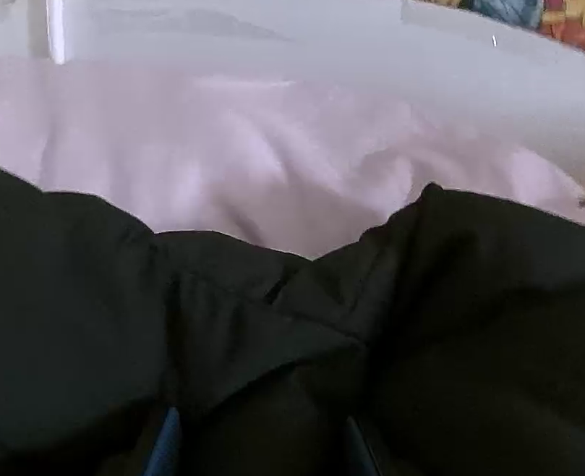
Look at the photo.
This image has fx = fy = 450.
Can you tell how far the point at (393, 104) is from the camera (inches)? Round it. 10 in
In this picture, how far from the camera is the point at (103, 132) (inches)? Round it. 7 in
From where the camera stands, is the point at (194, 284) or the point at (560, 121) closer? The point at (194, 284)
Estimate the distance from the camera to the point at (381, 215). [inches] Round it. 7 in
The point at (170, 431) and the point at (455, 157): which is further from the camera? The point at (455, 157)
